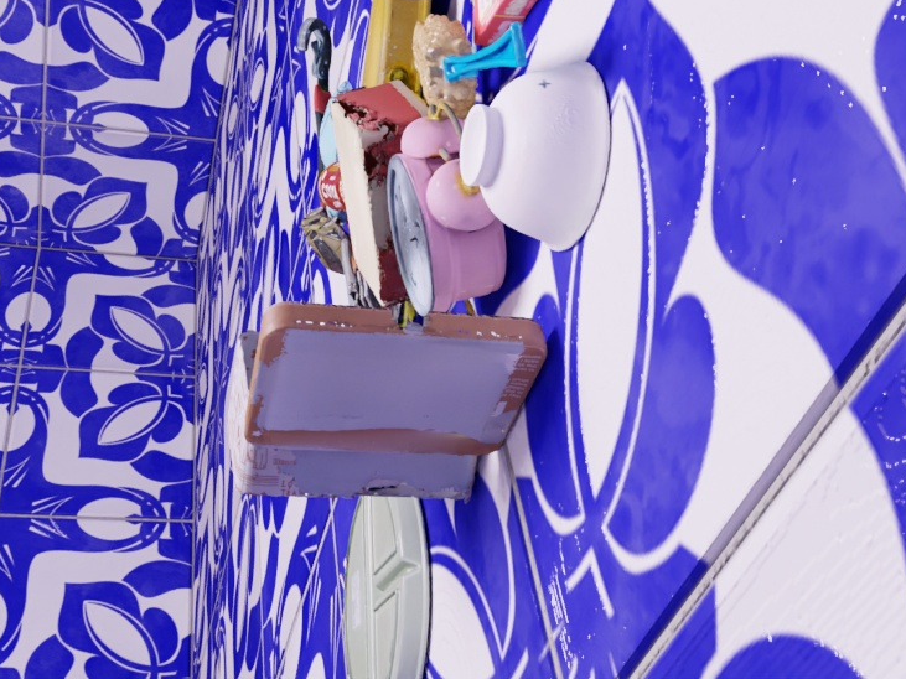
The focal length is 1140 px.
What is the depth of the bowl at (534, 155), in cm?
69.7
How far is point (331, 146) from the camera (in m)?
1.289
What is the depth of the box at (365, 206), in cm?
90.7
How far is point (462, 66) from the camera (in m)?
0.753
